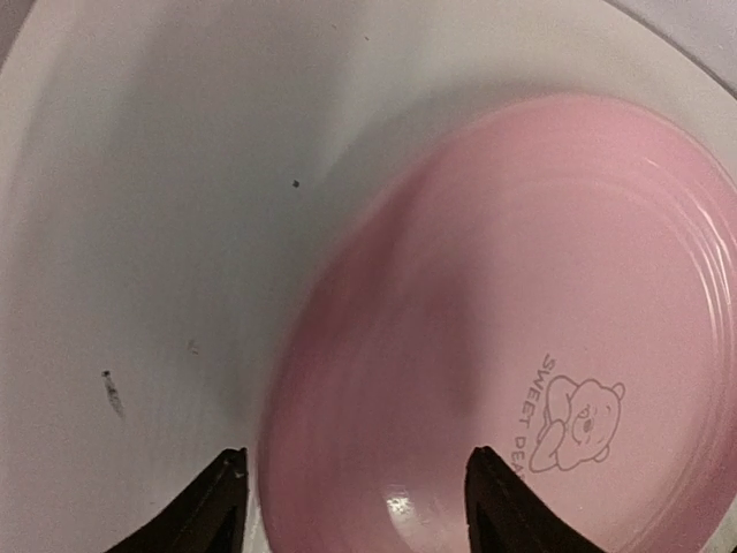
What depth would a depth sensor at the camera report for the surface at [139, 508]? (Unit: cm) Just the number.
10.3
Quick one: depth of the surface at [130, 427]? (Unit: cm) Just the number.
10.3
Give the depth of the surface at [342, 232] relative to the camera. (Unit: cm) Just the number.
11.0
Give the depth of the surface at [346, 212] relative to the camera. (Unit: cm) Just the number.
11.1
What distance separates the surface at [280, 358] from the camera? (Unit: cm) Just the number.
10.7
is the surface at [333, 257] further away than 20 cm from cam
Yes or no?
no
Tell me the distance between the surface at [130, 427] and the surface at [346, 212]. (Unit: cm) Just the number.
9.6
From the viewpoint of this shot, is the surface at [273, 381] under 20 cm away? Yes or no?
yes
